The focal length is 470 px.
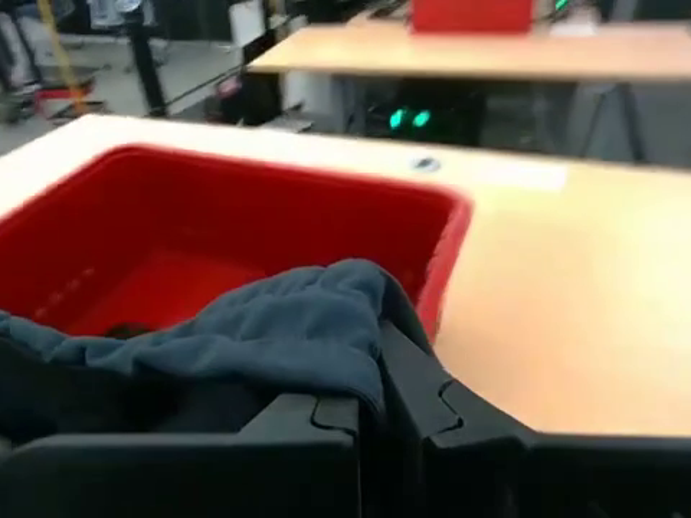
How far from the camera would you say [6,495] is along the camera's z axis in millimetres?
33

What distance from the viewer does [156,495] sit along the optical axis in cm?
3.4

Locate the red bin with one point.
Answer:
(183,232)

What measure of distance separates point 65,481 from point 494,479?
0.037m

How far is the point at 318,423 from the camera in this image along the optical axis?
5.9 cm

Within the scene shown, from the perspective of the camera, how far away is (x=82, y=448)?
33 millimetres

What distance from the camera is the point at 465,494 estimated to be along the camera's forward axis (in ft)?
0.165

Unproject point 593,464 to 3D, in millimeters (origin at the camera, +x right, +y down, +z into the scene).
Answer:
(18, 15, 35)

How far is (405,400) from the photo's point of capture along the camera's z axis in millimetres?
69

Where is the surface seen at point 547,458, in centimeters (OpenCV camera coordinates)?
(1.6, 1.5, 3.7)

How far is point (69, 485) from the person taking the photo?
1.30 inches

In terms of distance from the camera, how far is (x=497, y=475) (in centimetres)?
4.4

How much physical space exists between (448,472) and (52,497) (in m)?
0.041
